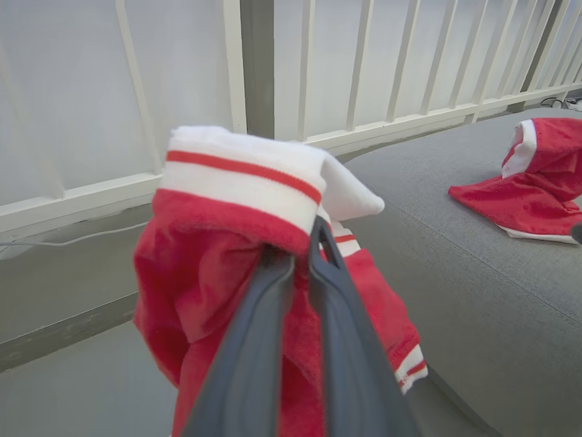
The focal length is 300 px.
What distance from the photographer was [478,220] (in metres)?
0.437

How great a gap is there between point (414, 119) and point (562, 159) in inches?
30.75

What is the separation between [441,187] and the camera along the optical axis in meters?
0.502

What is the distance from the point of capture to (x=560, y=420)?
0.355m

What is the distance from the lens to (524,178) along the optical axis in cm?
40.7

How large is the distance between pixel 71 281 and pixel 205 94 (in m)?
0.614

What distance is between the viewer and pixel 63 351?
59.7 centimetres

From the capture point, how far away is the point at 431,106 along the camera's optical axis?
4.053 ft

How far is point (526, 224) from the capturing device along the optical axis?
0.398 metres

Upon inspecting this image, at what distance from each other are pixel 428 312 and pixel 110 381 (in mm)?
592

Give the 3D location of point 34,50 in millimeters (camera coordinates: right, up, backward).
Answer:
(-575, 375, -617)

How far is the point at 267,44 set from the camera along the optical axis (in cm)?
84.4

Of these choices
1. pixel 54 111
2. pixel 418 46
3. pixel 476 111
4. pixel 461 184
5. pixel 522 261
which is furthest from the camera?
pixel 476 111

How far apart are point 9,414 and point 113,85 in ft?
2.410

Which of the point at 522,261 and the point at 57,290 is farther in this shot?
the point at 57,290

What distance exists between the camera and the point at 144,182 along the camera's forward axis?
0.654m

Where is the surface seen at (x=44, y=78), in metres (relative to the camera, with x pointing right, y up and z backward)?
(-0.576, 0.327, -0.653)

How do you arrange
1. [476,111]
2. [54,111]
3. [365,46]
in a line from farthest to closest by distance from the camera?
[476,111] > [365,46] > [54,111]

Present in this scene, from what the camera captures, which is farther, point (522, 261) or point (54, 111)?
point (54, 111)

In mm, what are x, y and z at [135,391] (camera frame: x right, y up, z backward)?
(-290, -323, -548)

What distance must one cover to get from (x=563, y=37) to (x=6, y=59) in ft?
7.673

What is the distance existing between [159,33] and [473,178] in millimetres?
808

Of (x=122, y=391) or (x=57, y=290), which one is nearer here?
(x=122, y=391)
